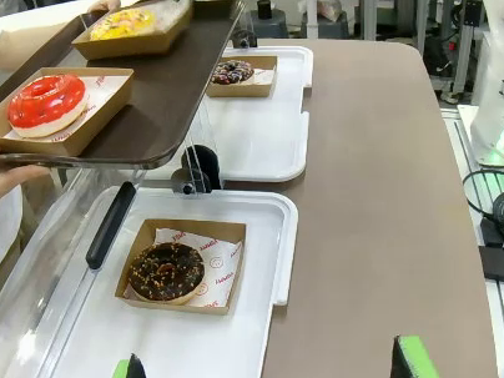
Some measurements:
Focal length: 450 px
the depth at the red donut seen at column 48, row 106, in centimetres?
It's roughly 40.9 cm from the lens.
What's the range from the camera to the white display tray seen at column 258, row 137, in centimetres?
Roughly 74.8 cm from the viewpoint.
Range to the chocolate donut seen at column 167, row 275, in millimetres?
Approximately 545 mm.
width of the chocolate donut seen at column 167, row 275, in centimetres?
That'd be about 9.2 cm.
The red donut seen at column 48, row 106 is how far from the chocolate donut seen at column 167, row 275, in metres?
Around 0.245 m, point to point.
